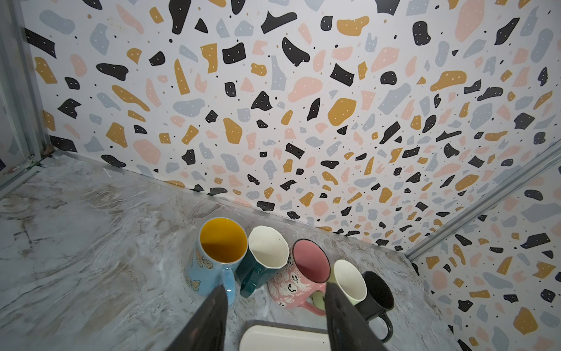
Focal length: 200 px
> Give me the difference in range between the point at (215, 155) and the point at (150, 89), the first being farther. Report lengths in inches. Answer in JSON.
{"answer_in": 4.0}
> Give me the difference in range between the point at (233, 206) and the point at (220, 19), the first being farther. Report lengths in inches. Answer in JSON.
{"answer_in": 8.9}
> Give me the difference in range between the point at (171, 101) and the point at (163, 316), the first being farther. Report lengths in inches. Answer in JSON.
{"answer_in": 3.5}
